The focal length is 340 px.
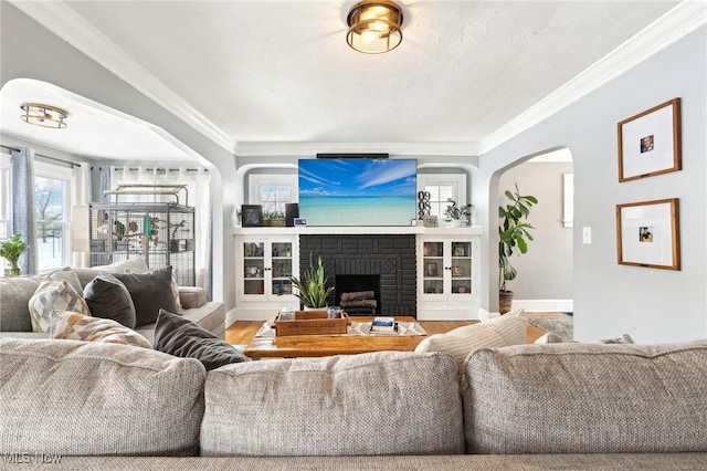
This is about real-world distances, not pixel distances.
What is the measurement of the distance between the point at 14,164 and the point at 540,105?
18.2 feet

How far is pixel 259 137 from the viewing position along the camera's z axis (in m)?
4.14

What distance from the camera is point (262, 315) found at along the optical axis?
4.61 meters

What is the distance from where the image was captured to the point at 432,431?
684 mm

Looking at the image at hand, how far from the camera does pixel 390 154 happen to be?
14.8ft

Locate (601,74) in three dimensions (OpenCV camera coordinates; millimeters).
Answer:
(1725, -1118, 2361)

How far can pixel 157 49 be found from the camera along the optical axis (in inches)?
83.0

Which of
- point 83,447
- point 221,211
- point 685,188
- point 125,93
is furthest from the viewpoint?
point 221,211

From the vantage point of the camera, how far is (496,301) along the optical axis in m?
4.45

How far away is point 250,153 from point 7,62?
2969 mm

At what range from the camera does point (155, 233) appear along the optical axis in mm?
4148

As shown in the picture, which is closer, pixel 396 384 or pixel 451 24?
pixel 396 384

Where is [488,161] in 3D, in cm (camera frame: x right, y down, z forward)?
(170, -92, 427)

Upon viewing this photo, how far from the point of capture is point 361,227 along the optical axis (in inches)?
175

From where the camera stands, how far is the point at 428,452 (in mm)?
682

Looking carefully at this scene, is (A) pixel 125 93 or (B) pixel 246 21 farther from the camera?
(A) pixel 125 93

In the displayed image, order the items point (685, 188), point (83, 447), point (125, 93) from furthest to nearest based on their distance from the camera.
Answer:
point (125, 93) > point (685, 188) > point (83, 447)

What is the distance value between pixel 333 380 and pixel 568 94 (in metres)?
3.00

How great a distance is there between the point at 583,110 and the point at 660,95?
0.67 m

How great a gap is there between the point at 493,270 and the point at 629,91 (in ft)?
8.69

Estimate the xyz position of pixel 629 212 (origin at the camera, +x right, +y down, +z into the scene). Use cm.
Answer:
(175, -14, 216)

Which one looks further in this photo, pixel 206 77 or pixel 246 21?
pixel 206 77

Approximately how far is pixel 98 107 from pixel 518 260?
5104mm
